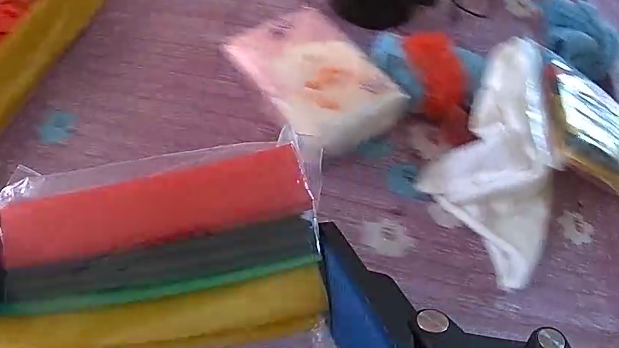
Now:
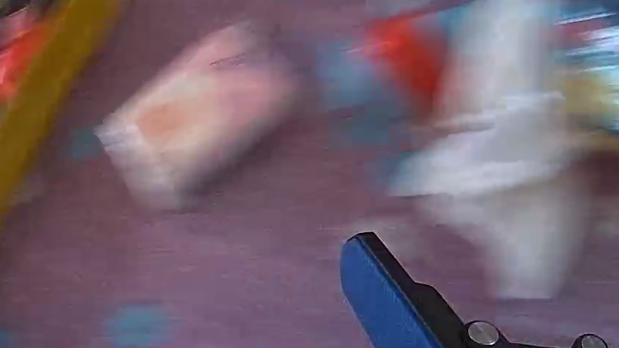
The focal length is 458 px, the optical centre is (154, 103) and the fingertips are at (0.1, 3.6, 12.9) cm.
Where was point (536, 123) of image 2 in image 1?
[524, 142]
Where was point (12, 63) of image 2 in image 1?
out of view
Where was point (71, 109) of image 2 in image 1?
[38, 92]
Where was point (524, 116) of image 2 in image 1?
[515, 136]
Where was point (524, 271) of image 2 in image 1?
[505, 264]
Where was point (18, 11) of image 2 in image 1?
out of view
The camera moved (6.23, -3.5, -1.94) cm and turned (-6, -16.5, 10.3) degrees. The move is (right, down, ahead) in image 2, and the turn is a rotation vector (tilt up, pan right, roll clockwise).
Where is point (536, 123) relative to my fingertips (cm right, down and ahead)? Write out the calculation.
In image 1: (524, 142)
Lens distortion: too large to triangulate
Estimated depth ≈ 11.0 cm
Right of the camera ≈ 12.4 cm
Down from the camera ≈ 0.7 cm
From the fingertips = (right, down, depth) - fingertips = (12.4, 0.7, 11.0) - (0.1, 3.6, 12.9) = (12.3, -2.9, -1.9) cm
Between the fingers? no
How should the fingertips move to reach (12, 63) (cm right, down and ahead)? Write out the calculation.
In image 1: out of view, so can't triangulate
Estimated depth ≈ 29.7 cm
Right of the camera ≈ -9.6 cm
Down from the camera ≈ -2.7 cm
From the fingertips = (right, down, depth) - fingertips = (-9.6, -2.7, 29.7) - (0.1, 3.6, 12.9) = (-9.7, -6.3, 16.8) cm
Between the fingers? no
